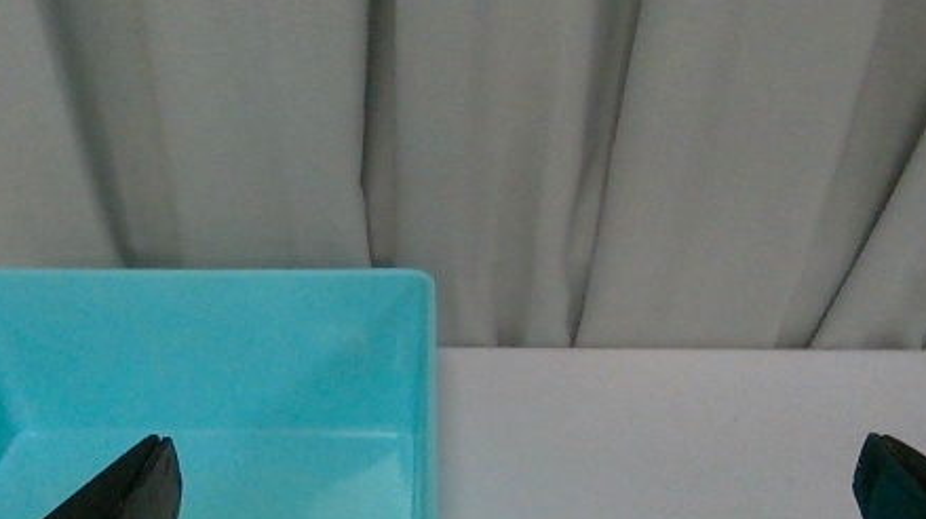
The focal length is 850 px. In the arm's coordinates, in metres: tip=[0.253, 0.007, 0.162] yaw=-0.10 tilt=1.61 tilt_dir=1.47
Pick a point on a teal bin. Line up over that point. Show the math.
Teal bin: pixel (427, 446)
Going straight down, the gripper lands: below the picture
Error right in the picture ≈ -0.007 m
Error up in the picture ≈ 0.176 m
Picture right, in the arm's axes = (cos(yaw), sin(yaw)) = (cos(-0.10), sin(-0.10)) = (0.995, -0.100)
Picture up, in the arm's axes = (-sin(yaw), cos(yaw)) = (0.100, 0.995)
Move = error right × picture right + error up × picture up = -0.007 × (0.995, -0.100) + 0.176 × (0.100, 0.995) = (0.011, 0.176) m
New position = tip + move = (0.253, 0.007) + (0.011, 0.176) = (0.264, 0.183) m
Distance to move = √(0.011² + 0.176²) = 0.176 m
Lined up before moving (within 0.02 m)? 0.176 ≥ 0.02, so no
